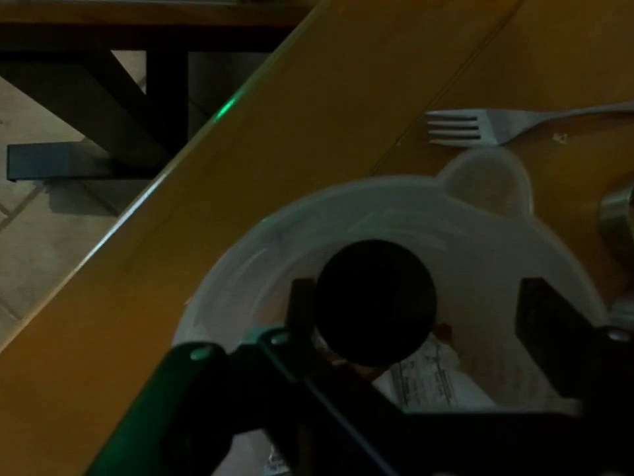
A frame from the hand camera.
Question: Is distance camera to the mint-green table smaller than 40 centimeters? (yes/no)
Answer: This image doesn't seem to have a mint-green table in it.

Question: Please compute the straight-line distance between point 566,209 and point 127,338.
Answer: 25.4 centimeters

